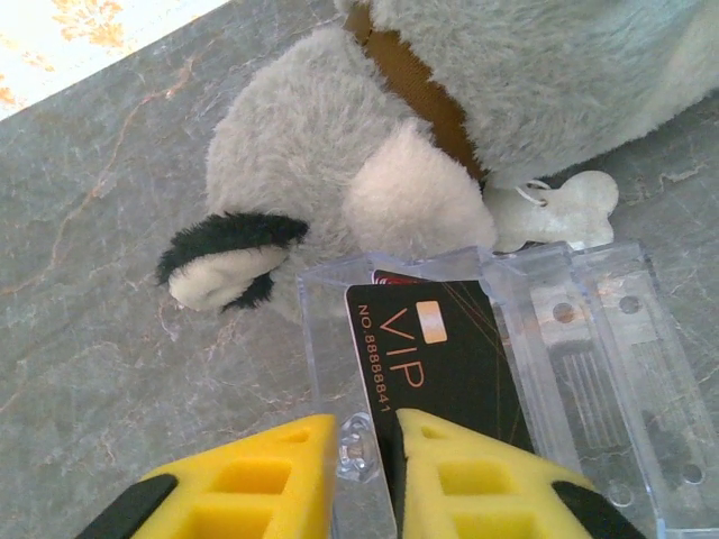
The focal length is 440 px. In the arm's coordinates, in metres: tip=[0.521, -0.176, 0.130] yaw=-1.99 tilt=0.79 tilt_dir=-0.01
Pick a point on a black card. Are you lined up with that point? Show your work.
Black card: at (428, 341)
Going straight down, the gripper lands at: (359, 434)
Error right in the picture ≈ 0.013 m
Error up in the picture ≈ 0.020 m
Picture right, in the arm's axes = (cos(yaw), sin(yaw)) = (cos(-1.99), sin(-1.99)) = (-0.407, -0.913)
Picture up, in the arm's axes = (-sin(yaw), cos(yaw)) = (0.913, -0.407)
Move = error right · picture right + error up · picture up = 0.013 · (-0.407, -0.913) + 0.020 · (0.913, -0.407) = (0.013, -0.020) m
New position = tip + move = (0.521, -0.176) + (0.013, -0.020) = (0.534, -0.196) m
Length of the move = √(0.013² + (-0.020)²) = 0.024 m
Lined up (within 0.02 m)? 0.024 ≥ 0.02, so no
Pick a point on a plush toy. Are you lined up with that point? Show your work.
Plush toy: at (365, 143)
Going straight down, the gripper lands at: (359, 434)
Error right in the picture ≈ -0.004 m
Error up in the picture ≈ 0.079 m
Picture right, in the arm's axes = (cos(yaw), sin(yaw)) = (cos(-1.99), sin(-1.99)) = (-0.407, -0.913)
Picture up, in the arm's axes = (-sin(yaw), cos(yaw)) = (0.913, -0.407)
Move = error right · picture right + error up · picture up = -0.004 · (-0.407, -0.913) + 0.079 · (0.913, -0.407) = (0.074, -0.029) m
New position = tip + move = (0.521, -0.176) + (0.074, -0.029) = (0.595, -0.205) m
Length of the move = √(0.074² + (-0.029)²) = 0.079 m
Lined up (within 0.02 m)? 0.079 ≥ 0.02, so no
